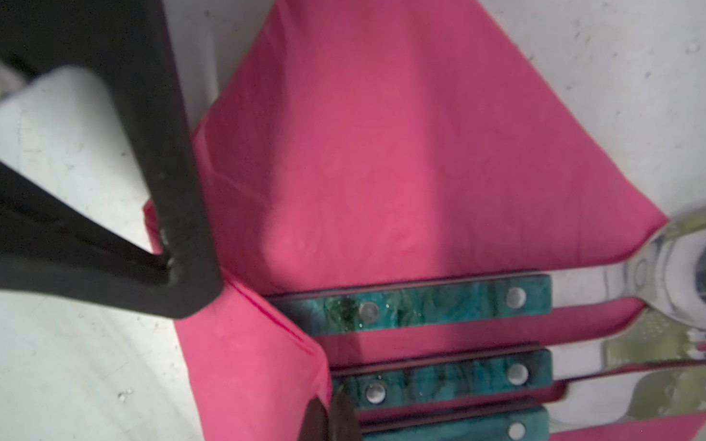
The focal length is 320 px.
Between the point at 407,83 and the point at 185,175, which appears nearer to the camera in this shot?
the point at 185,175

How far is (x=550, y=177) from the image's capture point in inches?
4.38

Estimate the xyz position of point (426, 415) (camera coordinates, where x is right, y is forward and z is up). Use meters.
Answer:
(0.025, 0.114, -0.064)

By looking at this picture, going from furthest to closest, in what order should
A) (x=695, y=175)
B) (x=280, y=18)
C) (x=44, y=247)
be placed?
(x=695, y=175) > (x=280, y=18) > (x=44, y=247)

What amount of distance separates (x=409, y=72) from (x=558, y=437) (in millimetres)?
134

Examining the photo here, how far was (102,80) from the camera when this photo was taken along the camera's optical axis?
0.137 feet

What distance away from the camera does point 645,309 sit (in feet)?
0.399

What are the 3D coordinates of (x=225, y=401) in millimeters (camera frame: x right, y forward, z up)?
(-43, 104, -57)

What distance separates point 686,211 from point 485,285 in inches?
3.12

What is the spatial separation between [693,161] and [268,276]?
149 mm

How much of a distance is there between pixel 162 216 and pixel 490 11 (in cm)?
11.1

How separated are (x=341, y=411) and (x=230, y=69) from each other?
0.099 metres

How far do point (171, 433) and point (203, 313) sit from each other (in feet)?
0.161

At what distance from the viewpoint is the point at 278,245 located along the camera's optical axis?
104 millimetres

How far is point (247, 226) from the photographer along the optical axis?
0.102 m

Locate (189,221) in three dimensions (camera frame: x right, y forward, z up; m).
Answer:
(-0.035, 0.067, 0.000)

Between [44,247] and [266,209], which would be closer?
[44,247]

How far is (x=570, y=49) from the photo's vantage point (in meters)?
0.112

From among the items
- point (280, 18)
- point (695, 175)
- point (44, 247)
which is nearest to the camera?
point (44, 247)

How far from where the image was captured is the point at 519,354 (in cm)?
11.0

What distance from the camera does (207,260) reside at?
7.7 cm

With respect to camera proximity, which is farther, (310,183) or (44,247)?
(310,183)

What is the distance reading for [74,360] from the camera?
0.103 m
